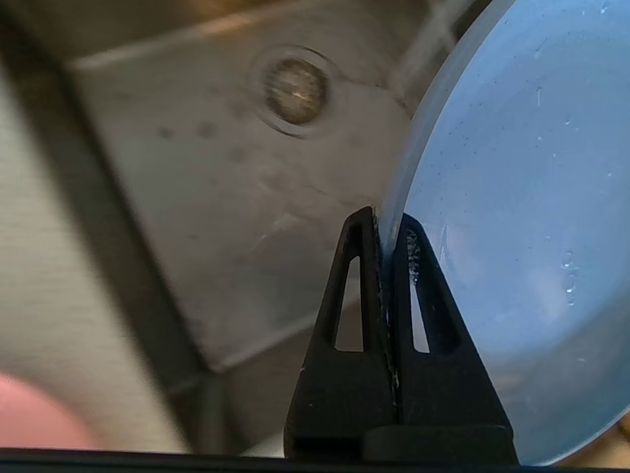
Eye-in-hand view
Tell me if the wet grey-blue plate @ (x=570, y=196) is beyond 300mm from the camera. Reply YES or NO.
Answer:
NO
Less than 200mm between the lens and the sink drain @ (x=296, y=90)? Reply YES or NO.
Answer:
NO
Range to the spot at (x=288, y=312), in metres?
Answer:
I'd estimate 0.515m.
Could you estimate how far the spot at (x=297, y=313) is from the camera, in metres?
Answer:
Around 0.517m.
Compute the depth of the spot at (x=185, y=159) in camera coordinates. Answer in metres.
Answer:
Estimated at 0.507m.
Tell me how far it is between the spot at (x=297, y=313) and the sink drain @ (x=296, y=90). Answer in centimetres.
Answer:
Just about 28.1cm.
